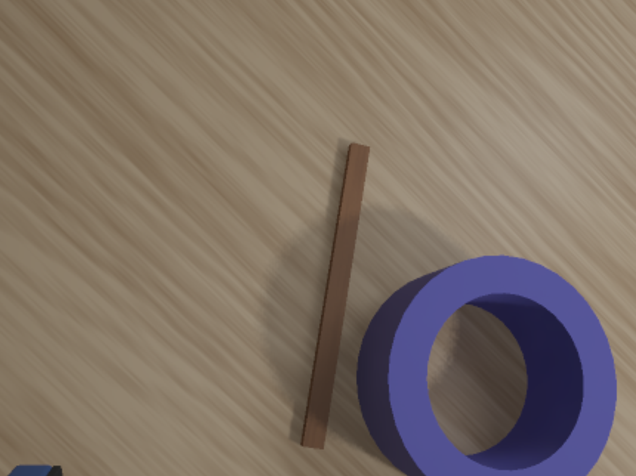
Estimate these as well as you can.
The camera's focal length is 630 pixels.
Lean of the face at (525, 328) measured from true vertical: 0°
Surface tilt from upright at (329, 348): 90°
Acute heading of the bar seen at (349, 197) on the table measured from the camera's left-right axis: 81°
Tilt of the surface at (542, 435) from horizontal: 90°
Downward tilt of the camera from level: 73°
